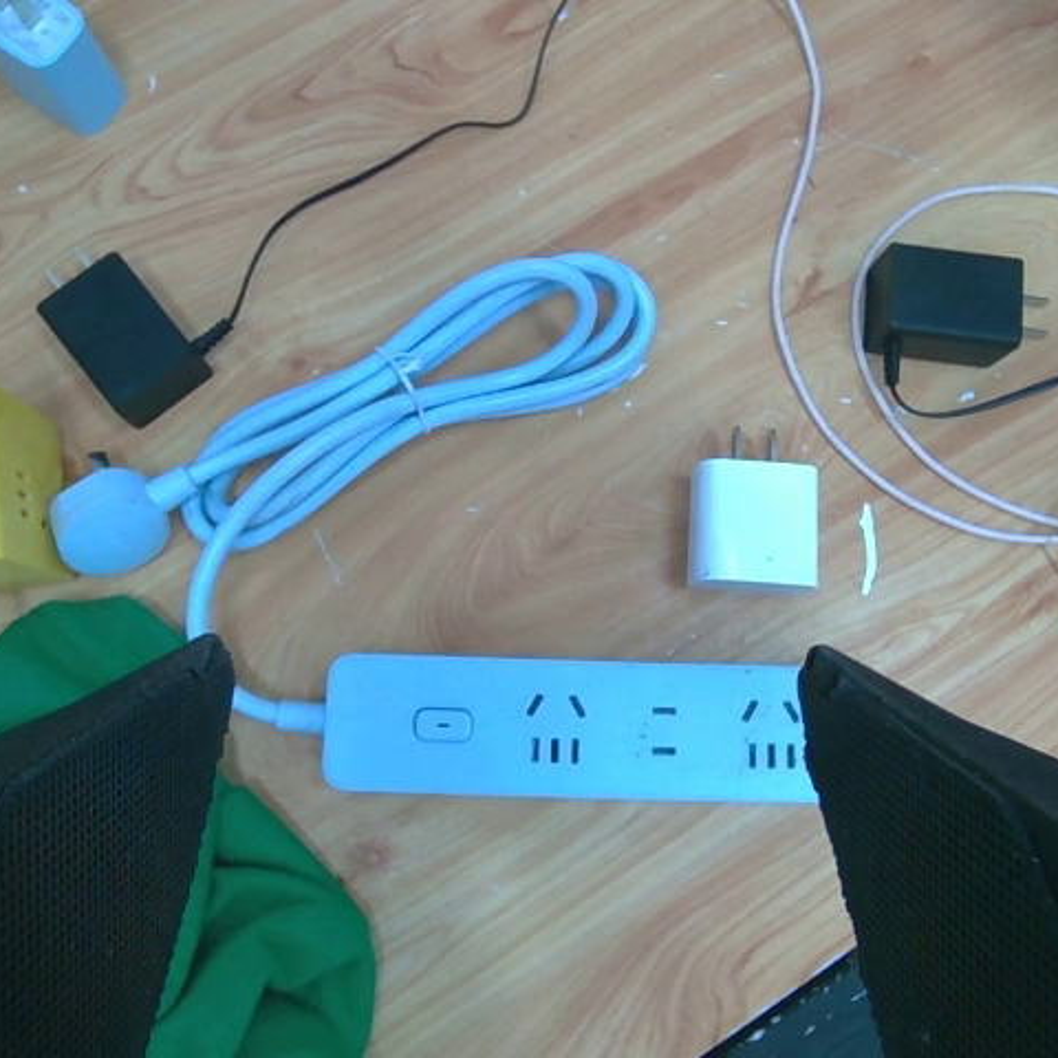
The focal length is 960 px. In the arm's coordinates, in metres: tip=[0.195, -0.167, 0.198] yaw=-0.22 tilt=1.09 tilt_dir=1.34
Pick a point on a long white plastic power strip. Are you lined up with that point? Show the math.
Long white plastic power strip: pixel (598, 728)
Where the gripper would land if lowered vertically: (503, 702)
Error right in the image ≈ 0.031 m
Error up in the image ≈ -0.007 m
Image right, in the arm's axes = (cos(yaw), sin(yaw)) = (cos(-0.22), sin(-0.22)) = (0.976, -0.218)
Image up, in the arm's axes = (-sin(yaw), cos(yaw)) = (0.218, 0.976)
Move = error right × image right + error up × image up = 0.031 × (0.976, -0.218) + (-0.007) × (0.218, 0.976) = (0.029, -0.014) m
Goal = tip + move = (0.195, -0.167) + (0.029, -0.014) = (0.224, -0.181) m
Length of the move = √(0.029² + (-0.014)²) = 0.032 m
Lined up (within 0.02 m)? 0.032 ≥ 0.02, so no
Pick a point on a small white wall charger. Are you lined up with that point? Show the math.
Small white wall charger: pixel (757, 521)
Where the gripper would land if lowered vertically: (503, 702)
Error right in the image ≈ 0.084 m
Error up in the image ≈ 0.061 m
Image right, in the arm's axes = (cos(yaw), sin(yaw)) = (cos(-0.22), sin(-0.22)) = (0.976, -0.218)
Image up, in the arm's axes = (-sin(yaw), cos(yaw)) = (0.218, 0.976)
Move = error right × image right + error up × image up = 0.084 × (0.976, -0.218) + 0.061 × (0.218, 0.976) = (0.095, 0.041) m
Goal = tip + move = (0.195, -0.167) + (0.095, 0.041) = (0.290, -0.126) m
Length of the move = √(0.095² + 0.041²) = 0.103 m
Lined up (within 0.02 m)? 0.103 ≥ 0.02, so no
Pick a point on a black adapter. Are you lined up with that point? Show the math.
Black adapter: pixel (124, 336)
Where the gripper would land if lowered vertically: (503, 702)
Error right in the image ≈ -0.131 m
Error up in the image ≈ 0.120 m
Image right, in the arm's axes = (cos(yaw), sin(yaw)) = (cos(-0.22), sin(-0.22)) = (0.976, -0.218)
Image up, in the arm's axes = (-sin(yaw), cos(yaw)) = (0.218, 0.976)
Move = error right × image right + error up × image up = -0.131 × (0.976, -0.218) + 0.120 × (0.218, 0.976) = (-0.102, 0.146) m
Goal = tip + move = (0.195, -0.167) + (-0.102, 0.146) = (0.093, -0.021) m
Length of the move = √((-0.102)² + 0.146²) = 0.178 m
Lined up (within 0.02 m)? 0.178 ≥ 0.02, so no
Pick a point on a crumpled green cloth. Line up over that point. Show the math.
Crumpled green cloth: pixel (225, 948)
Where the gripper would land if lowered vertically: (503, 702)
Error right in the image ≈ -0.080 m
Error up in the image ≈ -0.075 m
Image right, in the arm's axes = (cos(yaw), sin(yaw)) = (cos(-0.22), sin(-0.22)) = (0.976, -0.218)
Image up, in the arm's axes = (-sin(yaw), cos(yaw)) = (0.218, 0.976)
Move = error right × image right + error up × image up = -0.080 × (0.976, -0.218) + (-0.075) × (0.218, 0.976) = (-0.094, -0.056) m
Goal = tip + move = (0.195, -0.167) + (-0.094, -0.056) = (0.101, -0.223) m
Length of the move = √((-0.094)² + (-0.056)²) = 0.109 m
Lined up to begin with (within 0.02 m)? 0.109 ≥ 0.02, so no
